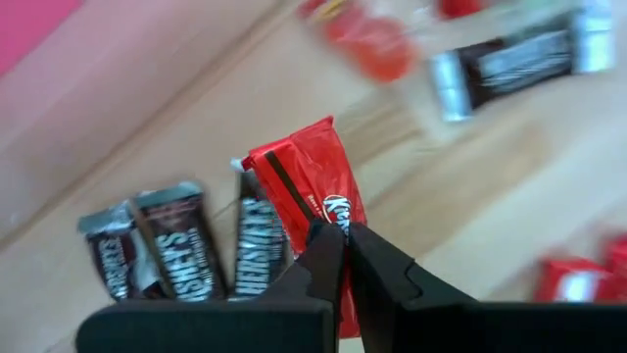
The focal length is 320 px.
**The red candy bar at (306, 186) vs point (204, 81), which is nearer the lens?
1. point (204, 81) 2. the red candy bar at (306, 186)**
2

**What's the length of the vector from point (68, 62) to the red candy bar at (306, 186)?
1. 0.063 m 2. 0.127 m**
2

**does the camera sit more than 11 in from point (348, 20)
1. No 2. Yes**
1

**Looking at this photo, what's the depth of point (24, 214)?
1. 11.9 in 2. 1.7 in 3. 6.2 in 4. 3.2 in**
3

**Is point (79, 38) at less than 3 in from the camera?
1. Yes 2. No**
2

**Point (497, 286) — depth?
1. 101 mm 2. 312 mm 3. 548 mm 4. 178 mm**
4

